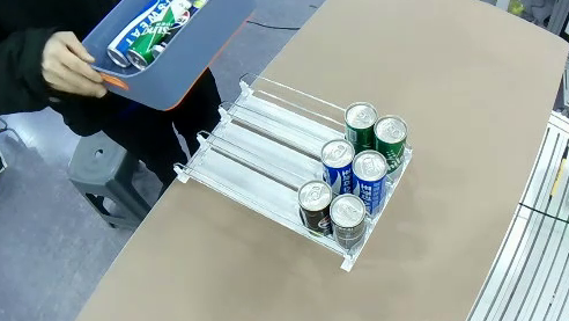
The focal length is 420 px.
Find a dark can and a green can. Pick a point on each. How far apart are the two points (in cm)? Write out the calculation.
Dark can: pixel (316, 195), depth ~ 61.0 cm
Green can: pixel (390, 129), depth ~ 62.0 cm
Difference across the image ~ 15.2 cm
Depth difference = 62.0 - 61.0 = 1.0 cm
Distance = sqrt(difference across the image**2 + depth difference**2) = sqrt(15.2**2 + 1.0**2) = 15.2 cm
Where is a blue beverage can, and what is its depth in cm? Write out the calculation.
Location: (369, 163)
Edges: (354, 182), (385, 182)
Size in the image = 385 - 354 = 31 px
Actual size ~ 4.6 cm
Distance from the camera = focal length * actual size / size in the image = 420 * 4.6 / 31 = 62.3 cm
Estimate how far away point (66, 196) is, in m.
1.887
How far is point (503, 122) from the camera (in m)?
0.766
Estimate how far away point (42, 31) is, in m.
0.538
